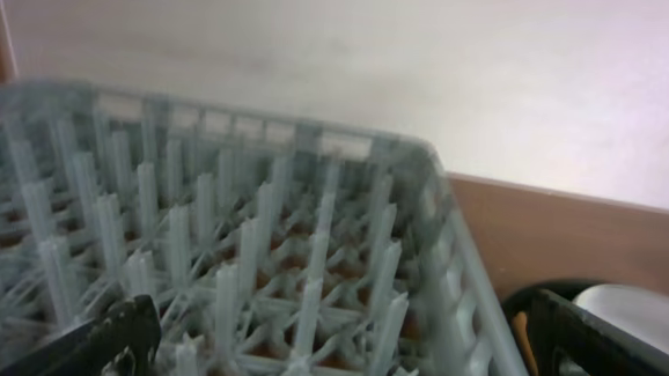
**Question:** Which is further off, the spot at pixel (355, 207) or the spot at pixel (296, 81)?
a: the spot at pixel (296, 81)
b: the spot at pixel (355, 207)
**Answer:** a

**Question:** quick q: the spot at pixel (495, 249) farther from cam than the spot at pixel (197, 253)?
a: Yes
b: No
**Answer:** a

**Question:** What is the Euclidean distance between the spot at pixel (21, 100) and the spot at pixel (197, 253)?
a: 11.9 inches
b: 22.5 inches
c: 42.6 inches
d: 80.8 inches
**Answer:** a

**Question:** the spot at pixel (457, 244) or the spot at pixel (585, 10) nearer to camera
a: the spot at pixel (585, 10)
b: the spot at pixel (457, 244)
**Answer:** b

**Question:** What depth does the camera see the spot at pixel (21, 100) at?
a: 17.3 inches
b: 36.3 inches
c: 75.9 inches
d: 8.3 inches
**Answer:** a

**Question:** Straight-line distance, the spot at pixel (585, 10) to the spot at pixel (296, 81)?
a: 25.5 inches
b: 38.7 inches
c: 58.9 inches
d: 16.8 inches
**Answer:** d

